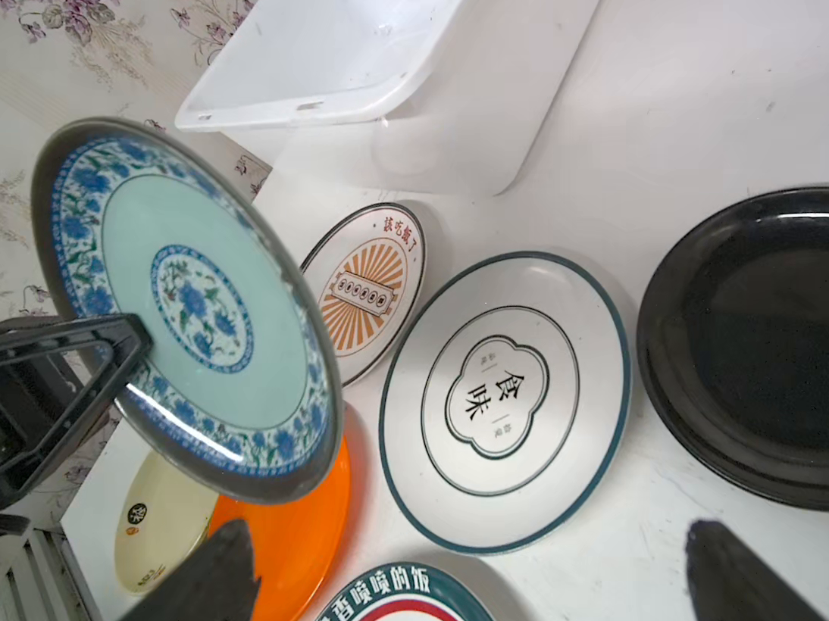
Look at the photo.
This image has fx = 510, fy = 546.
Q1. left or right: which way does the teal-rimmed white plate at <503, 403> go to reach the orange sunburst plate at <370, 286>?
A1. Left

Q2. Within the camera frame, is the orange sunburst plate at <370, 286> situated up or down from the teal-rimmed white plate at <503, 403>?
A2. Up

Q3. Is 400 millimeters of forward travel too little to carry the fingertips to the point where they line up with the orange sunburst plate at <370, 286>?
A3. No

